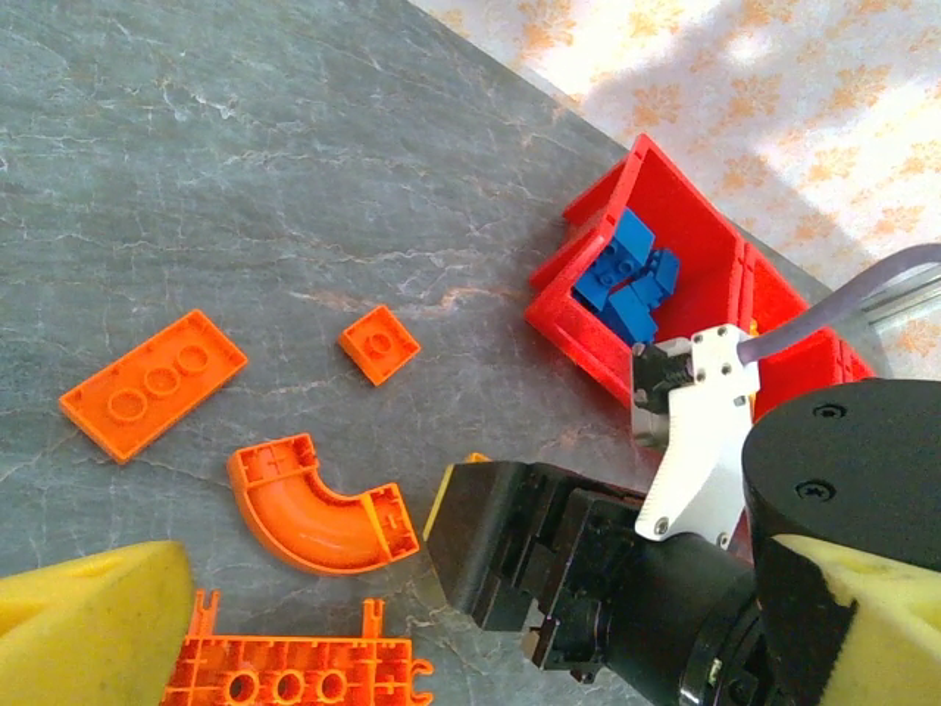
The real-world width of the long plate near <153, 384> is close to 3.2 centimetres.
A ruler laid along the long plate near <153, 384> would read about 6.5 centimetres.
Measured in 3D, the distance from the arch near <316, 508> to the long plate near <153, 384> is 8.3 centimetres.
